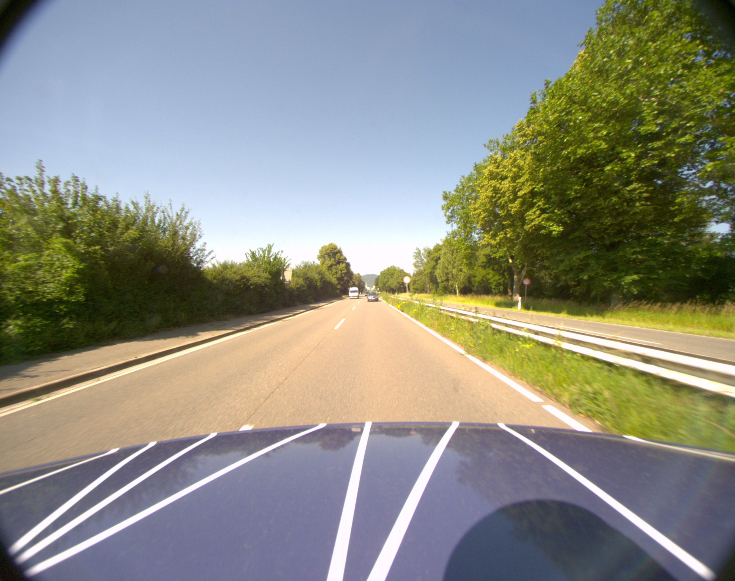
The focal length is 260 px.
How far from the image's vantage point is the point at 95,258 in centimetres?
780

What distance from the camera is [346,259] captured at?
251 ft

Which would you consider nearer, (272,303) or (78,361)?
(78,361)

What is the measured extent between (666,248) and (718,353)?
11.6 m

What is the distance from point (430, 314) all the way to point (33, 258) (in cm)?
1311

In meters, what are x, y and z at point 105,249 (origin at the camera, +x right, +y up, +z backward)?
(-8.13, 1.36, -7.96)

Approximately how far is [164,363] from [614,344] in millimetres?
13422

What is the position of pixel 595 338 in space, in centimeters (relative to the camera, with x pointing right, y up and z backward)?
(838, -165, -953)

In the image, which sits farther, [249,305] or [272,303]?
[272,303]

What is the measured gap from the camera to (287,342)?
889cm

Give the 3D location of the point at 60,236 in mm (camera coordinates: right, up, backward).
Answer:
(-8953, 1647, -7492)

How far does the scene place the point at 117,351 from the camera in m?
7.28

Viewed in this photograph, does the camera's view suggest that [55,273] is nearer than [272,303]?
Yes

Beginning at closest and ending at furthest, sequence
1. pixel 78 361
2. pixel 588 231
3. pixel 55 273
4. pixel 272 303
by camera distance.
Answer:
pixel 78 361 < pixel 55 273 < pixel 588 231 < pixel 272 303

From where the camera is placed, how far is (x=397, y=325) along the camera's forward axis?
12.8m

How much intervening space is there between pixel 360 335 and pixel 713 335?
14.6 m

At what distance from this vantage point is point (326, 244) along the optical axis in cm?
7544

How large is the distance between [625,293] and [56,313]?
24.6 m

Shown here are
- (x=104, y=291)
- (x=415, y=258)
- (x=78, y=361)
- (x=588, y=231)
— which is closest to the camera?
(x=78, y=361)

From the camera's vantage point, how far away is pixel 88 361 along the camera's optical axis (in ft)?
20.8

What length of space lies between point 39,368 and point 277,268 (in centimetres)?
1598

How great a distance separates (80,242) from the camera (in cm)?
815

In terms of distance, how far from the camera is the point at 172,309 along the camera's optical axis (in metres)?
10.7
